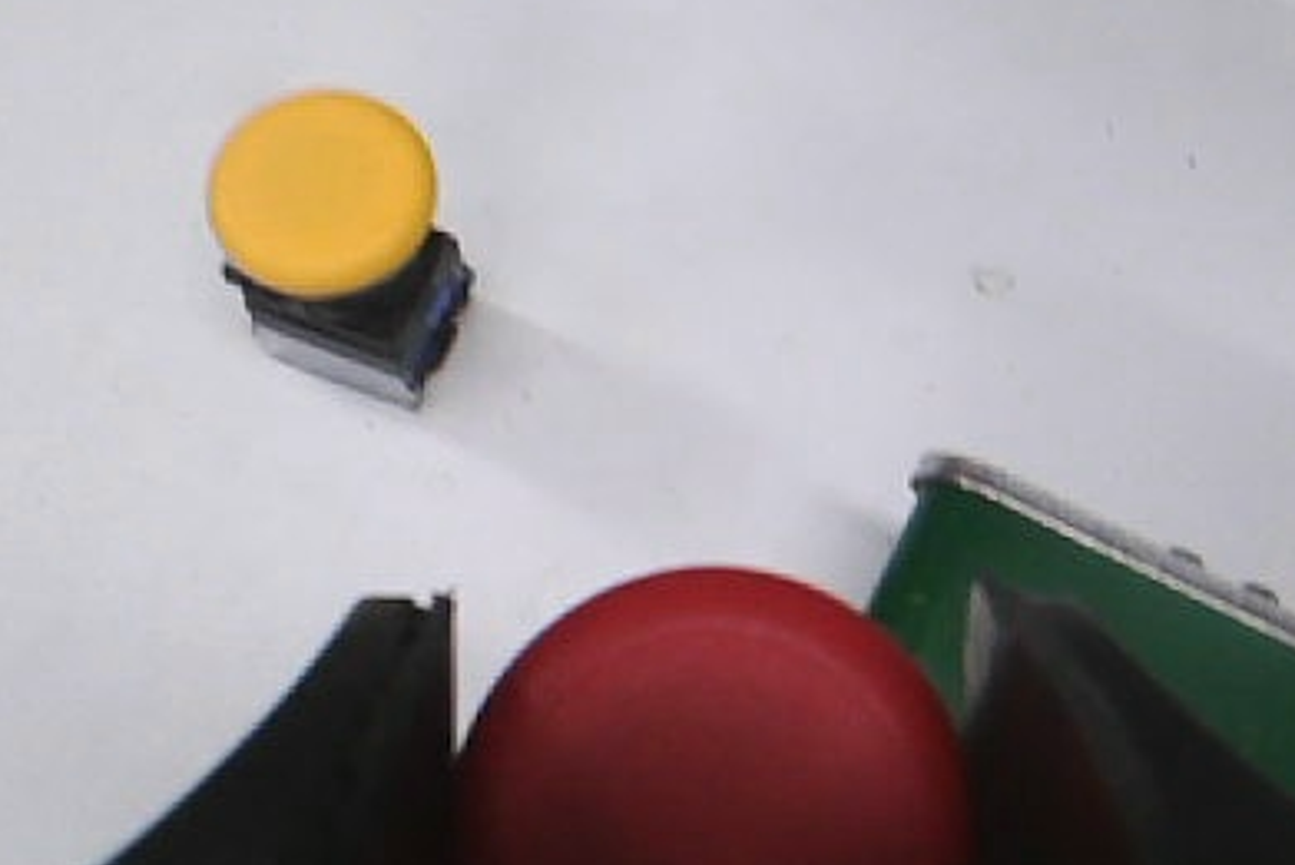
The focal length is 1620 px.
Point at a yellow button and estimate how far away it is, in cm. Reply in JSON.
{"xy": [322, 183], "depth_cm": 27.3}
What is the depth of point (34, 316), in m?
0.34
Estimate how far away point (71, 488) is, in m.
0.33
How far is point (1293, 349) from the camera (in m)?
0.35
